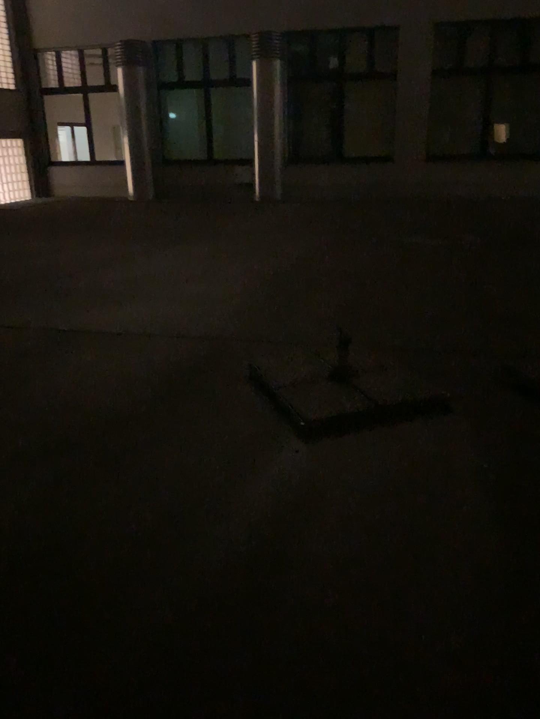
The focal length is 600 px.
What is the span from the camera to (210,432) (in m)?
2.99

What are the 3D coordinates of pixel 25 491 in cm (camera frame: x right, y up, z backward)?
(-104, -60, -256)

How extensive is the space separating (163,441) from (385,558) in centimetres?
127

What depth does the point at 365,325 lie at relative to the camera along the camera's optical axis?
4.45m

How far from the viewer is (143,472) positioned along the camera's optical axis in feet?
8.78

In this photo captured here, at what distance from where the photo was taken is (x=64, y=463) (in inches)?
109

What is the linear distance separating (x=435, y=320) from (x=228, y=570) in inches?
120

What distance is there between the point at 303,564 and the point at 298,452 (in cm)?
77

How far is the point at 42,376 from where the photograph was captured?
3.71 meters

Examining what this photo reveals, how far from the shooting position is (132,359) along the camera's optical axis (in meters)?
3.93

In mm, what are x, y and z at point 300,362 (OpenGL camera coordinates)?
(193, -65, -3598)

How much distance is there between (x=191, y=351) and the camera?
4051 millimetres

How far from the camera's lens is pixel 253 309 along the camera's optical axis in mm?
4926

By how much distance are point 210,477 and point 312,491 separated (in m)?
0.45

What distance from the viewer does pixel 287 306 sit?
498 cm

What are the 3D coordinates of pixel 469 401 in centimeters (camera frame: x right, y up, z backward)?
(109, -27, -324)
